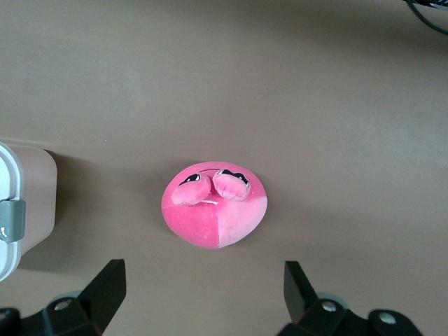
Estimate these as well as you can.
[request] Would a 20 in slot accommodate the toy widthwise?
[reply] Yes.
